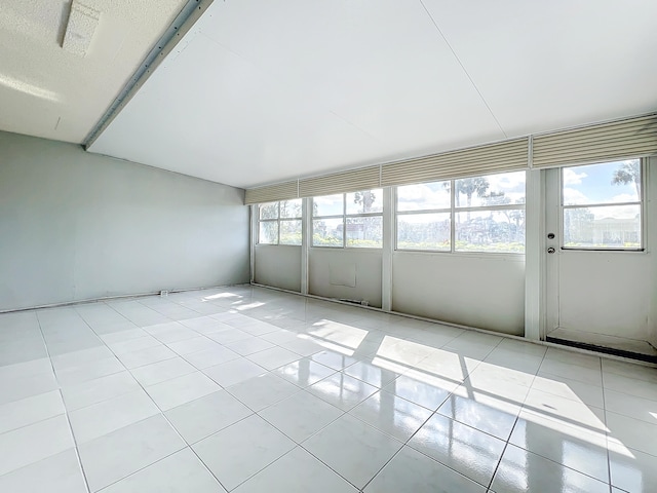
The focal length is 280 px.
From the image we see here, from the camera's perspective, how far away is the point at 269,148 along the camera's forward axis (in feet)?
14.0

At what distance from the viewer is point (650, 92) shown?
2428 mm

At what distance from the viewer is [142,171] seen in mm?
5547

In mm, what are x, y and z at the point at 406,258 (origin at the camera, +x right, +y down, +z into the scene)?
(1272, 194, 4664)

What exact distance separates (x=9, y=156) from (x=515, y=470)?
6778 millimetres

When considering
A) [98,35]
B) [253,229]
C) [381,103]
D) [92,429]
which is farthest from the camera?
[253,229]

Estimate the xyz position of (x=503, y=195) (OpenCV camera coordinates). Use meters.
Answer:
(2.33, -0.68, 3.78)

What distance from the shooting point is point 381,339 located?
3469 millimetres

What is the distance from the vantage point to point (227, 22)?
1.86 metres

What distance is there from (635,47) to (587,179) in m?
1.72

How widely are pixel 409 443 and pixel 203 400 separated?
57.7 inches

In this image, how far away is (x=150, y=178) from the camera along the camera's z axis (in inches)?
223

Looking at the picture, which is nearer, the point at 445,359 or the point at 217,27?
the point at 217,27

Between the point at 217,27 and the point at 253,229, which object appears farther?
the point at 253,229

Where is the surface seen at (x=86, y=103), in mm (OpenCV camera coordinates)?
(-2751, -1629, 3232)

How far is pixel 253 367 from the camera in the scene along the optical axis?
2666 mm

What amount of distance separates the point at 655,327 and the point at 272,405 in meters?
3.84

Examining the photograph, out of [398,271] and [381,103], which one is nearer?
[381,103]

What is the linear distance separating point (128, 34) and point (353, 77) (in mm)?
1736

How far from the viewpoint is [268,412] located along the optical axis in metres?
1.97

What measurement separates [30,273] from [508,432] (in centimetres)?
635

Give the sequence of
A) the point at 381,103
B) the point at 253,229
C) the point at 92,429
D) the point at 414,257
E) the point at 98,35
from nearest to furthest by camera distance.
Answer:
the point at 92,429
the point at 98,35
the point at 381,103
the point at 414,257
the point at 253,229

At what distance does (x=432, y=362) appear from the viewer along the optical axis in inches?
111
